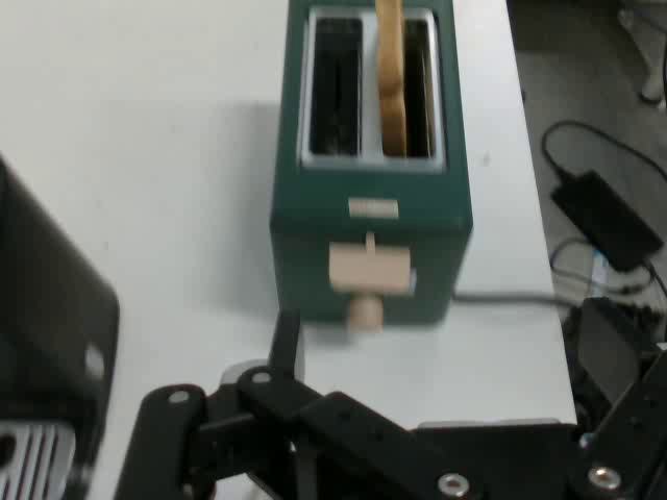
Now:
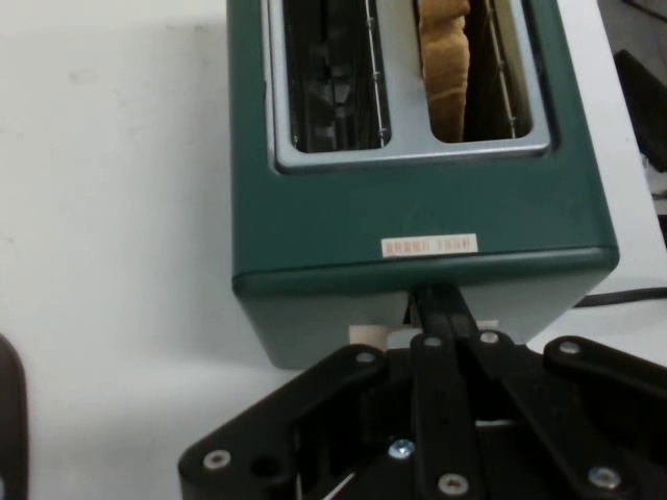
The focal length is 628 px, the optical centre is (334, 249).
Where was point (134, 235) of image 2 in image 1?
[199, 233]
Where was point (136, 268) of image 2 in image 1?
[197, 252]
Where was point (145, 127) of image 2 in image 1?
[213, 167]
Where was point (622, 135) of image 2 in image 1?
[528, 202]
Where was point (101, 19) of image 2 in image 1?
[192, 97]
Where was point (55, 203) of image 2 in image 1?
[149, 208]
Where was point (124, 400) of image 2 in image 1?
[181, 332]
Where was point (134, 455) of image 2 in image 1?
[184, 366]
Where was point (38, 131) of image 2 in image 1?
[142, 162]
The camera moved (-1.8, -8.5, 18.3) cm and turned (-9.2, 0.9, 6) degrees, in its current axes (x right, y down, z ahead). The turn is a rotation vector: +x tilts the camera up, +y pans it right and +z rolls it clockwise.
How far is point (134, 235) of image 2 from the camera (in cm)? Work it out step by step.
Same point in image 1: (199, 233)
Lens distortion: small
Without the rotation = (199, 233) rotated by (9.2, -0.9, -6) degrees = (180, 146)
Shift in y = 146 - 235 = -89 px
Pixels from centre = 146 - 249 = -103 px
Depth = (focal length * move down - pixels from centre * move ahead) / shift = (628 * (-8.5) - (-103) * 18.3) / (-89) = (-5338 - (-1884.9)) / (-89) = -3453.1 / (-89) = 38.8 cm
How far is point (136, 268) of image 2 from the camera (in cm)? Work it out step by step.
Same point in image 1: (197, 252)
Lens distortion: small
Without the rotation = (197, 252) rotated by (9.2, -0.9, -6) degrees = (181, 166)
Shift in y = 166 - 268 = -102 px
Pixels from centre = 166 - 249 = -83 px
Depth = (focal length * move down - pixels from centre * move ahead) / shift = (628 * (-8.5) - (-83) * 18.3) / (-102) = (-5338 - (-1518.9)) / (-102) = -3819.1 / (-102) = 37.4 cm
